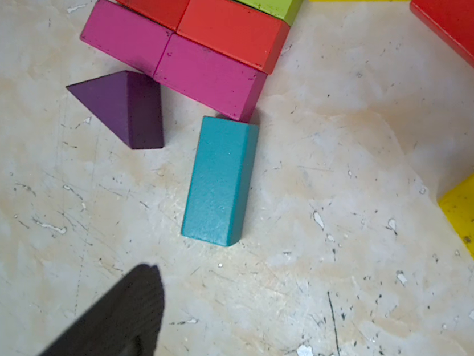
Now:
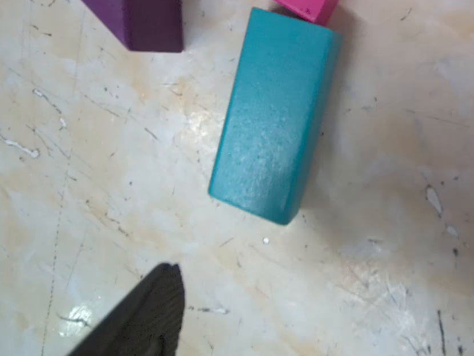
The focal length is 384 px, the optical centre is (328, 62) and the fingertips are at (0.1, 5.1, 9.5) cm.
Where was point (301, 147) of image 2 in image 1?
[236, 195]
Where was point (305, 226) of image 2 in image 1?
[244, 250]
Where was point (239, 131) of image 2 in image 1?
[198, 191]
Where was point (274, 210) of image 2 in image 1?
[222, 238]
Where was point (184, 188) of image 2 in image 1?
[166, 238]
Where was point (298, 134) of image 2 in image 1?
[233, 188]
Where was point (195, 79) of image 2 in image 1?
[172, 164]
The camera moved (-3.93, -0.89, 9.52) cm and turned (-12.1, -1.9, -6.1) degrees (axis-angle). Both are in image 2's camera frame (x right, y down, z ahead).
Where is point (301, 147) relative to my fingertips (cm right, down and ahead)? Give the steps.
Match in image 1: (236, 195)
Lens distortion: small
Without the rotation = (236, 195) rotated by (12.1, 1.9, 6.1) degrees = (245, 100)
Shift in x = 245 - 301 = -56 px
Pixels from centre = 245 - 328 = -83 px
Depth = (focal length × move right - pixels from centre × move ahead) / shift = (384 × (-3.93) - (-83) × 9.52) / (-56) = (-1509.12 - (-790.16)) / (-56) = -718.96 / (-56) = 12.8 cm
Right of the camera ≈ -0.9 cm
Down from the camera ≈ 2.6 cm
From the fingertips = (right, down, depth) - fingertips = (-0.9, 2.6, 12.8) - (0.1, 5.1, 9.5) = (-1.0, -2.5, 3.3) cm
Between the fingers? no
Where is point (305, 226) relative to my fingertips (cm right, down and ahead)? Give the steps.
Match in image 1: (244, 250)
Lens distortion: small, but non-square pixels can throw off triangulation
Depth by eye ≈ 13.7 cm
Right of the camera ≈ -0.8 cm
Down from the camera ≈ 5.4 cm
From the fingertips = (right, down, depth) - fingertips = (-0.8, 5.4, 13.7) - (0.1, 5.1, 9.5) = (-0.9, 0.3, 4.2) cm
Between the fingers? no
